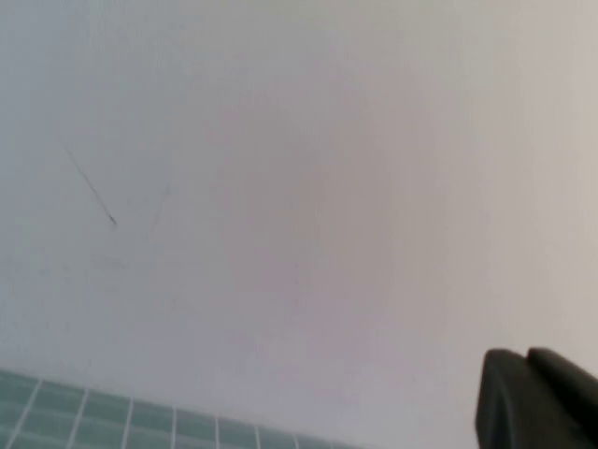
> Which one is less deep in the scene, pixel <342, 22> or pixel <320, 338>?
pixel <342, 22>
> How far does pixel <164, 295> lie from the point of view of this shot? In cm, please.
59.7
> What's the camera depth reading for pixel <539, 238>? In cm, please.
65.6
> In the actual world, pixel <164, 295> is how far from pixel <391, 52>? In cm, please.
33.9
